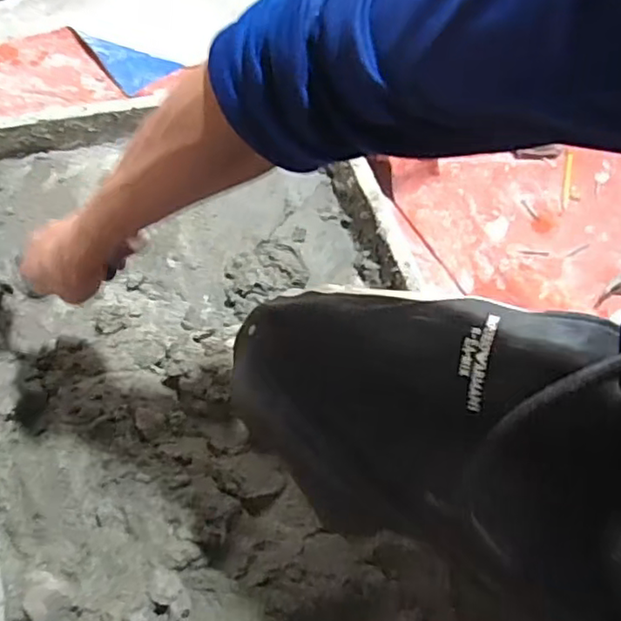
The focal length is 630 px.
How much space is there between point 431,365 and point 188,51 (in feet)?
3.114

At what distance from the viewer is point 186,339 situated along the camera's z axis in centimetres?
73.0

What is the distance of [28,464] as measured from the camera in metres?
0.645

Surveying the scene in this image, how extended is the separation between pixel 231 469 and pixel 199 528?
0.228 ft

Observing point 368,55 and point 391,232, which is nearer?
point 368,55

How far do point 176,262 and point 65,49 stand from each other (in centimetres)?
47.6

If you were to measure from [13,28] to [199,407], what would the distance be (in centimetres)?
78.0

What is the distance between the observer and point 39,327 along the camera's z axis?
73.6 centimetres

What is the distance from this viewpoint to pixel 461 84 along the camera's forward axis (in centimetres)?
24.9

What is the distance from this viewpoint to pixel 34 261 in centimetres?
49.0

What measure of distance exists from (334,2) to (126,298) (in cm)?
55.2

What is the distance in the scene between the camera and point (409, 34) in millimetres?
258

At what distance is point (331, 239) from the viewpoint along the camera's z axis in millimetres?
857

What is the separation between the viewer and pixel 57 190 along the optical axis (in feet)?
2.730

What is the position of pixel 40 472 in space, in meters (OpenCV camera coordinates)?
(-0.282, 0.166, 0.647)

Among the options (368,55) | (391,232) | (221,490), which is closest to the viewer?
(368,55)

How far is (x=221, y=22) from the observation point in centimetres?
115.5

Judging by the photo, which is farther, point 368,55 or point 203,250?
point 203,250

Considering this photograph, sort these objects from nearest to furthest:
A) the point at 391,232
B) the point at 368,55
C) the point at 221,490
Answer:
the point at 368,55, the point at 221,490, the point at 391,232

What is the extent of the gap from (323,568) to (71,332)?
0.373m

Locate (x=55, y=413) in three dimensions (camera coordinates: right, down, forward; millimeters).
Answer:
(-279, 110, 674)

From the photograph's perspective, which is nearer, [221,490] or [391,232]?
[221,490]

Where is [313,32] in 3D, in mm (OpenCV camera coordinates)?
(0, -133, 291)
